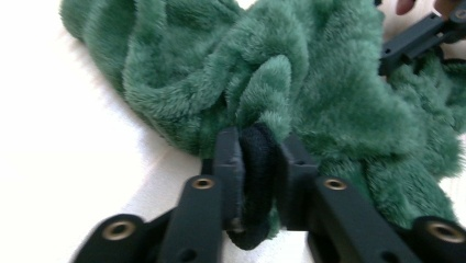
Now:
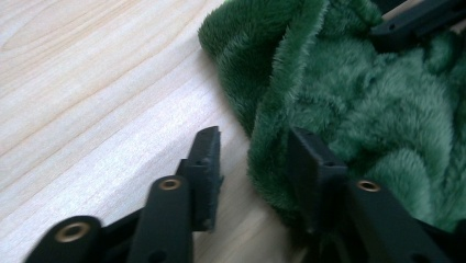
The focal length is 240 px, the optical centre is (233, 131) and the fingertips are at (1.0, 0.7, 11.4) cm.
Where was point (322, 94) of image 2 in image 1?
[181, 67]
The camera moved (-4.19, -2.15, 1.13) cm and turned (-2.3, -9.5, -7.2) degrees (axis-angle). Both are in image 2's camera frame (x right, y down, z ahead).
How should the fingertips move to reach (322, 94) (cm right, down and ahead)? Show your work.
Same point in image 1: (181, 67)
Lens distortion: small
With the camera's turn undone = (181, 67) rotated by (2.3, 9.5, 7.2) degrees = (230, 54)
Disparity in x = 230 − 322 = -92 px
Pixels from centre = 230 − 233 = -3 px
Depth = (focal length × move right − pixels from centre × move ahead) / disparity = (240 × (-4.19) − (-3) × 1.13) / (-92) = (-1005.6 − (-3.39)) / (-92) = -1002.21 / (-92) = 10.9 cm
Right of the camera = (x − centre x) × depth / focal length = (322 − 233) × 10.9 / 240 = 4.0 cm
Down from the camera = (y − centre y) × depth / focal length = (94 − 131) × 10.9 / 240 = -1.7 cm
Offset = (right, down, depth) − fingertips = (4.0, -1.7, 10.9) − (1.0, 0.7, 11.4) = (3.0, -2.4, -0.5) cm
Between the fingers? no
